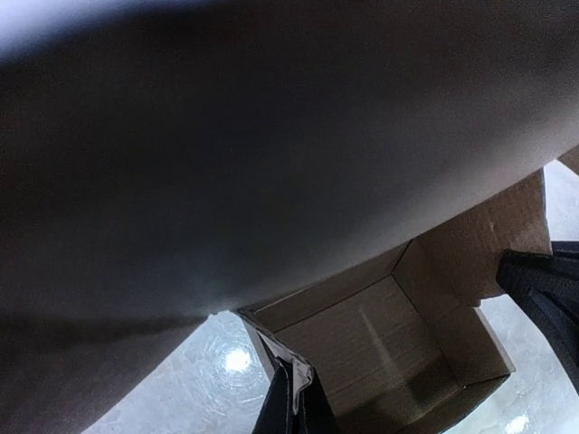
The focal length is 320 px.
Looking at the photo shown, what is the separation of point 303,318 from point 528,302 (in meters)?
0.141

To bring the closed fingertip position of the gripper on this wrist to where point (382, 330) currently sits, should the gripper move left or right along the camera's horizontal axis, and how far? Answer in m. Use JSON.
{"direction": "right", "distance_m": 0.058}

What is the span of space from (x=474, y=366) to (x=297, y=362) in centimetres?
13.2

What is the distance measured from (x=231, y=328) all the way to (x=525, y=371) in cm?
22.0

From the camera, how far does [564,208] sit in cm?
24.6

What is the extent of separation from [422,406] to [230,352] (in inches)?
5.09

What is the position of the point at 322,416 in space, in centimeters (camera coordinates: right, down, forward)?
(0.7, 4.6, 6.4)

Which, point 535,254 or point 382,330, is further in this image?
point 382,330

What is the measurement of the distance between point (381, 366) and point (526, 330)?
0.414 feet

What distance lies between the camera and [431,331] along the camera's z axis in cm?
18.5

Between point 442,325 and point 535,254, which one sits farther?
point 442,325

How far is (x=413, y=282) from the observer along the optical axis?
0.192 meters

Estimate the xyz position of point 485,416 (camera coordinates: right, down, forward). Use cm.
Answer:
(13.3, 13.6, 16.0)

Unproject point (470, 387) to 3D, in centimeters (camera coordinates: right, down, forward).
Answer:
(10.8, 10.2, 15.2)

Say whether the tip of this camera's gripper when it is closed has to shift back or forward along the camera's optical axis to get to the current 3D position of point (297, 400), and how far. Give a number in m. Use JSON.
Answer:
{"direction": "back", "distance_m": 0.023}

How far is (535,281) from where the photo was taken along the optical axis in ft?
0.281

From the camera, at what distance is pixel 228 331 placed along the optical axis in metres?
0.204

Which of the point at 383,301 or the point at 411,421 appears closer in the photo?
the point at 411,421

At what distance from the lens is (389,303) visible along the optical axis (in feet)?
0.662

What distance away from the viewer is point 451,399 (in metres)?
0.156

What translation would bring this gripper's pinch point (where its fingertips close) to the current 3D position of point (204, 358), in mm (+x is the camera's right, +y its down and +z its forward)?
(-59, 43, 100)

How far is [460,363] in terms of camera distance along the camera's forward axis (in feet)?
0.534

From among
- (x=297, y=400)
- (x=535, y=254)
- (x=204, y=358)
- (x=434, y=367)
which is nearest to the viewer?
(x=297, y=400)

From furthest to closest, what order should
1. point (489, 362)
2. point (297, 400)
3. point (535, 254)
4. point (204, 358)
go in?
point (204, 358) > point (489, 362) > point (535, 254) > point (297, 400)

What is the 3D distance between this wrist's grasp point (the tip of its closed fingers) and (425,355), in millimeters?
126

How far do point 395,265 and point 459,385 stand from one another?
92 mm

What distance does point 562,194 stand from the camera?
0.255 metres
